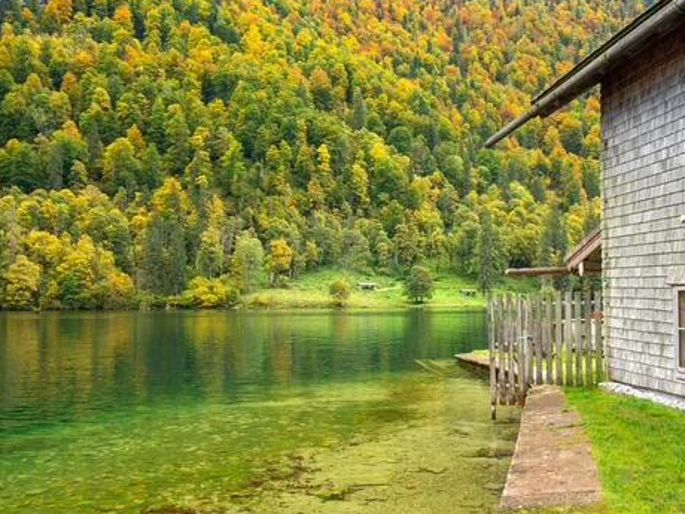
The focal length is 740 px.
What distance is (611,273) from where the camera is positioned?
644 inches

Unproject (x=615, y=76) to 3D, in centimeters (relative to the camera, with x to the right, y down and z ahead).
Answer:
(603, -398, 1635)

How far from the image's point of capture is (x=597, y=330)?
16.6 meters

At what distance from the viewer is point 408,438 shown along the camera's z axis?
16134 mm

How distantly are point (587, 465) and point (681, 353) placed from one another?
200 inches

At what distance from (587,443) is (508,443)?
4.18 metres

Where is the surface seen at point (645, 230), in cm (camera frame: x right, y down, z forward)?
(609, -54, 1489)

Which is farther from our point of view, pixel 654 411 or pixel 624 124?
pixel 624 124

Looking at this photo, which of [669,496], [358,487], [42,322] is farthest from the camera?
[42,322]

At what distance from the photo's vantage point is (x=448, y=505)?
10.7 metres

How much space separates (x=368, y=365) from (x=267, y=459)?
19.9 m

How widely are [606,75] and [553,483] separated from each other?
10.7 m

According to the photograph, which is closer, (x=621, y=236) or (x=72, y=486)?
(x=72, y=486)

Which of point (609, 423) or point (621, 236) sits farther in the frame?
point (621, 236)

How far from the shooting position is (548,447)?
11185 millimetres

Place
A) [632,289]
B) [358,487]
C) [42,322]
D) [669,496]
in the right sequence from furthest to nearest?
1. [42,322]
2. [632,289]
3. [358,487]
4. [669,496]

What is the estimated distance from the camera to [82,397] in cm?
2455

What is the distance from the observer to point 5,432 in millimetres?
18464

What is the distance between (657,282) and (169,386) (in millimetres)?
18551

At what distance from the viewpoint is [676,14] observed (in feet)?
40.4

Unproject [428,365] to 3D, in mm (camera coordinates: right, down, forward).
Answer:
(3832, 4865, 33276)

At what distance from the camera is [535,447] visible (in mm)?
11359

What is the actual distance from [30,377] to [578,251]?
72.8 ft
